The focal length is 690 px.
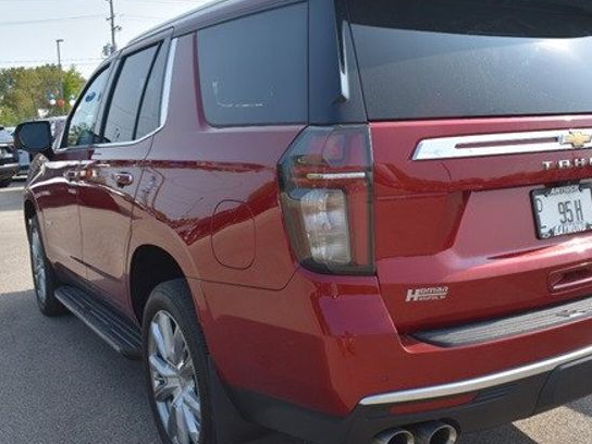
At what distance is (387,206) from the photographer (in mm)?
2085

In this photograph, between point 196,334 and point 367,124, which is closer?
point 367,124

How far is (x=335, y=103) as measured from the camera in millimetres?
2123

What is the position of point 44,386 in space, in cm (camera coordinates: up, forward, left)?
(-97, 416, 148)

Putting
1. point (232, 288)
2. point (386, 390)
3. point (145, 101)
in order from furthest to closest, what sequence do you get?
point (145, 101)
point (232, 288)
point (386, 390)

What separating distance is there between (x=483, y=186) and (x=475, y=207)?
0.07 meters

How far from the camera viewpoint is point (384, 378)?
2.07m

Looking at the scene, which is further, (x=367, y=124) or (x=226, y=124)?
(x=226, y=124)

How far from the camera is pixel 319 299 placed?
209cm

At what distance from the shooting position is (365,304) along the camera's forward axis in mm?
2066

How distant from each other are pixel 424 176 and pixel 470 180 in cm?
17

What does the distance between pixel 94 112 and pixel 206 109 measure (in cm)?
176

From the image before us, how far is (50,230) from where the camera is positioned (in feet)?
16.7

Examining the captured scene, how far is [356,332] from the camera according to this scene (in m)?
2.05

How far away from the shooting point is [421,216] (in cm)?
213

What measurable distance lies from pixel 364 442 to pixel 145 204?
1521mm

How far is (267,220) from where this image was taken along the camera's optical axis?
225cm

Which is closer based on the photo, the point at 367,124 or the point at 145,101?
the point at 367,124

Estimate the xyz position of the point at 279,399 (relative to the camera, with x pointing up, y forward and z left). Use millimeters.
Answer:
(-600, 2321, 56)

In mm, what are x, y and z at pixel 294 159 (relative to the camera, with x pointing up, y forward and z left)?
(197, 2165, 4)

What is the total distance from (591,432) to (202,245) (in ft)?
6.62

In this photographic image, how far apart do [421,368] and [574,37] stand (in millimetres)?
1532

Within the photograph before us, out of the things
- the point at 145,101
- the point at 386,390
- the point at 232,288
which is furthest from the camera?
the point at 145,101
